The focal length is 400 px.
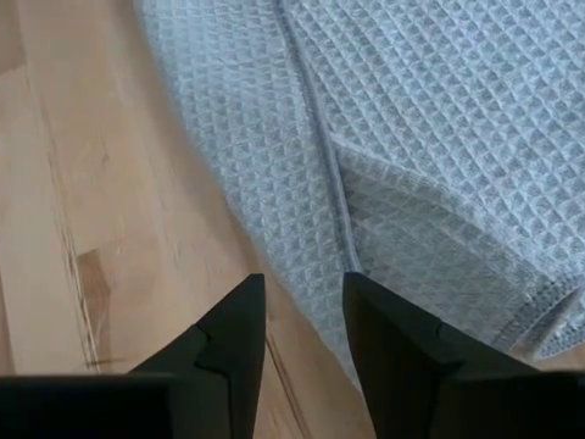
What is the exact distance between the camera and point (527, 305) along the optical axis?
4.88 inches

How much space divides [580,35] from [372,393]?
0.198 metres

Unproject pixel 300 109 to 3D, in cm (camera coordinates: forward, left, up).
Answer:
(19.2, -0.3, 5.4)

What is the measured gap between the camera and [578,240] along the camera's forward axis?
16.7 cm

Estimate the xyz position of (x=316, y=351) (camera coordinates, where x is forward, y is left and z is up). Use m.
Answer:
(0.171, -0.010, -0.057)

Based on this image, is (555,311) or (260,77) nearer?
(555,311)

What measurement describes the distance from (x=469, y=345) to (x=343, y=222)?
0.105 meters

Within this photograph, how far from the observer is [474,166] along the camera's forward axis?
18.1 centimetres

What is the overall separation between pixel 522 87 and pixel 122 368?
0.747 ft

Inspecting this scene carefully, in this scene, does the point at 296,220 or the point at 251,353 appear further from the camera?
the point at 296,220

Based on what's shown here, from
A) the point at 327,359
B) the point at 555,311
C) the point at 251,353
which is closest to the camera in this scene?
the point at 251,353

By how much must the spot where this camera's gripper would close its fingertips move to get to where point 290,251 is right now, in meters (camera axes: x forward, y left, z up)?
(0.065, 0.004, 0.005)

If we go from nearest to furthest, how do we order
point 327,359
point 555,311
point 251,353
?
point 251,353
point 555,311
point 327,359

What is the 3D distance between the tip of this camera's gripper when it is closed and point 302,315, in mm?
68

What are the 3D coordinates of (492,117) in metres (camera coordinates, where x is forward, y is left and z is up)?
(0.185, -0.091, 0.047)

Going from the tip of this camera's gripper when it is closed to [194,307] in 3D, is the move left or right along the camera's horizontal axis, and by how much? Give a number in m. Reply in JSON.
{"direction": "left", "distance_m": 0.050}

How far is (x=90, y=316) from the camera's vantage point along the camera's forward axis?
0.625ft

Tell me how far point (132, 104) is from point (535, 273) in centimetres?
20.7

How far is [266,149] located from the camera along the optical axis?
189 mm

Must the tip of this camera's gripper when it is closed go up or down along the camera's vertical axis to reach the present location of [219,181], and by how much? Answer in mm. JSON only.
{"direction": "up", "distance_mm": 38}

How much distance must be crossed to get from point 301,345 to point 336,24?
160mm

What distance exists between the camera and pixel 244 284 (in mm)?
96

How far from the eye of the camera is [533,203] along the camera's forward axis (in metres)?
0.173

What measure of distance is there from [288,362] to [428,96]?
0.453 ft

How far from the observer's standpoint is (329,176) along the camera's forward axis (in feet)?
0.577

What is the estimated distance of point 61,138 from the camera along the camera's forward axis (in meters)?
0.221

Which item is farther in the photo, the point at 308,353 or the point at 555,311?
the point at 308,353
